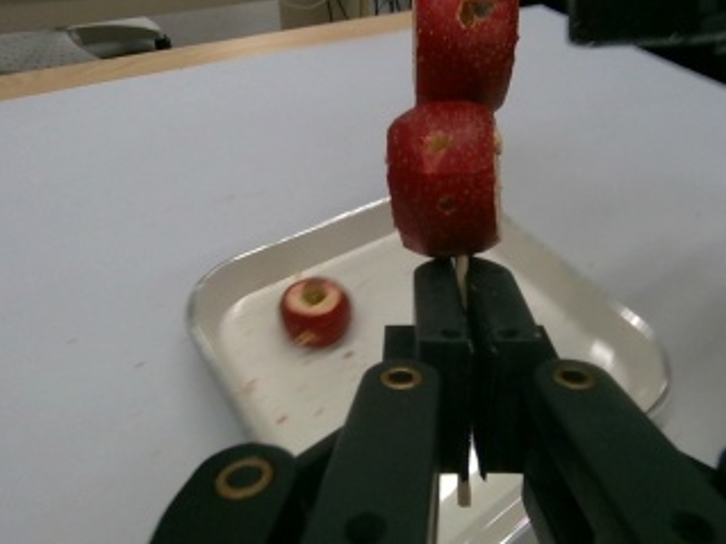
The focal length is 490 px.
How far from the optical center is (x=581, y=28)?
14.6 centimetres

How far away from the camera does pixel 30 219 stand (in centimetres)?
26.3

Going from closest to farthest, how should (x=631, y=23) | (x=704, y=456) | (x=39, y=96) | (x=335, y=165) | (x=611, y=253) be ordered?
(x=631, y=23)
(x=704, y=456)
(x=611, y=253)
(x=335, y=165)
(x=39, y=96)

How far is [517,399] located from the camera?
0.233 feet

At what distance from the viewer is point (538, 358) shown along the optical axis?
2.83 inches

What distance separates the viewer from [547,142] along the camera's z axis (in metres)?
0.331

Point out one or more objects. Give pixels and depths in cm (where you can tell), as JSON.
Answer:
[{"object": "thin wooden skewer", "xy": [463, 281]}, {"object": "shallow metal tray", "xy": [608, 328], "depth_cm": 20.1}, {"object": "white tabletop", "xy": [96, 192], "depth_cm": 27.9}]

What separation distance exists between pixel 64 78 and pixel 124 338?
0.298m

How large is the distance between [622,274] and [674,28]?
0.129 m

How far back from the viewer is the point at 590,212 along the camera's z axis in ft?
0.901

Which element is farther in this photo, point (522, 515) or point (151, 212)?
point (151, 212)

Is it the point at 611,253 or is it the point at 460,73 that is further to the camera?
the point at 611,253

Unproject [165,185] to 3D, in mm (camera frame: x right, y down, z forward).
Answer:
(-110, -48, 285)

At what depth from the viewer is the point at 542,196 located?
0.286 m

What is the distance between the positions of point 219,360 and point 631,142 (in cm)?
31.0

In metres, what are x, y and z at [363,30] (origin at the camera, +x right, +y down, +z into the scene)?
(0.001, -0.233, 0.475)

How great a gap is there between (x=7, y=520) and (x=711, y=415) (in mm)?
248

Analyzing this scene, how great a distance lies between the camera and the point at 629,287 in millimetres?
233
